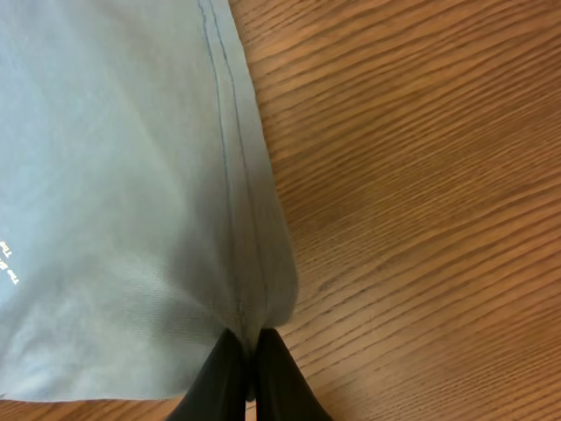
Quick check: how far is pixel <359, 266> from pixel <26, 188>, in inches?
Best guess: 9.6 in.

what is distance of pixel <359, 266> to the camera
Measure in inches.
Around 11.1 in.

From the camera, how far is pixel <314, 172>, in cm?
Its depth is about 26.7 cm.

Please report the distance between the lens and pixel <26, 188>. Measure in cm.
Close to 25.0 cm.

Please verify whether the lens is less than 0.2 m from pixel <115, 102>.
No

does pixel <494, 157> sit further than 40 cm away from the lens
No

